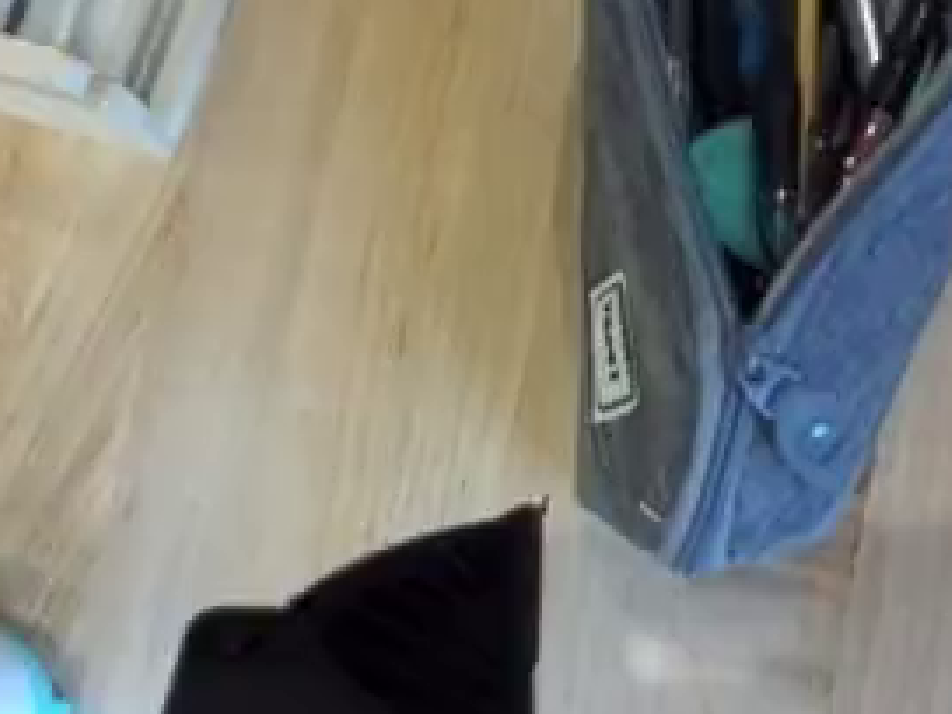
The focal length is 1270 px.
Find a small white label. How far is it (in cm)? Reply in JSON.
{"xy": [607, 302], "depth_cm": 33.3}
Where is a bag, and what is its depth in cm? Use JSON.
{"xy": [740, 397], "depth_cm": 29.5}
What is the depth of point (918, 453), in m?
0.364
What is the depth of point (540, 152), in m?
0.397
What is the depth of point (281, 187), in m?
0.412
